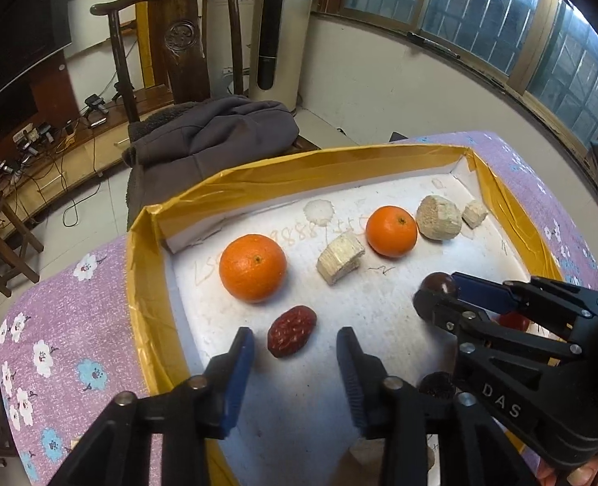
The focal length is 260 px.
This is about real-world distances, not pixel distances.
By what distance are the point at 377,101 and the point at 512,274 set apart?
4.817ft

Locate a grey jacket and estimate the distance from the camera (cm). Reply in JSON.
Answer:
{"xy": [211, 135], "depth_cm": 55.4}

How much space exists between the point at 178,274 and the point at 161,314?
1.54 inches

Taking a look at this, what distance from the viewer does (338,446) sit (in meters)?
0.100

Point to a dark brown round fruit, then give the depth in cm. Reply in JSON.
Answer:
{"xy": [438, 282], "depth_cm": 14.4}

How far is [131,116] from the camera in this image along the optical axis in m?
0.529

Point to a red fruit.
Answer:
(514, 320)

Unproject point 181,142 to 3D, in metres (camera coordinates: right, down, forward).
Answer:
(-0.261, -0.234, 0.504)

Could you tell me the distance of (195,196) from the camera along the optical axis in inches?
4.91

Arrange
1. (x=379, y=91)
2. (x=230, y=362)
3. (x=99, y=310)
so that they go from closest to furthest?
(x=230, y=362)
(x=99, y=310)
(x=379, y=91)

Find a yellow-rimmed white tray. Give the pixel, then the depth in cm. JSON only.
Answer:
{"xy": [298, 177], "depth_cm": 16.2}

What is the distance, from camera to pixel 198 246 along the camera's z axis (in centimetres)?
15.0

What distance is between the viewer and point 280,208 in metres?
0.176

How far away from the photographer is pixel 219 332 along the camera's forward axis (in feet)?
0.408

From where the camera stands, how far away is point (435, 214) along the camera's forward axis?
16.9 cm

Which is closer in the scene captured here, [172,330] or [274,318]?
[172,330]

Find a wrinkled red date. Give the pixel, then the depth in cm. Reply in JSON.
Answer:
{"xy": [291, 331], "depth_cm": 11.7}

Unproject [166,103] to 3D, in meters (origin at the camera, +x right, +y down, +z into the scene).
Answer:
(-0.726, -0.797, 1.132)

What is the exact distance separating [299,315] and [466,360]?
0.081 metres

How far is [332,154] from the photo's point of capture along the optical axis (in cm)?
15.9

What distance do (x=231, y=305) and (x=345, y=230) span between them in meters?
0.092
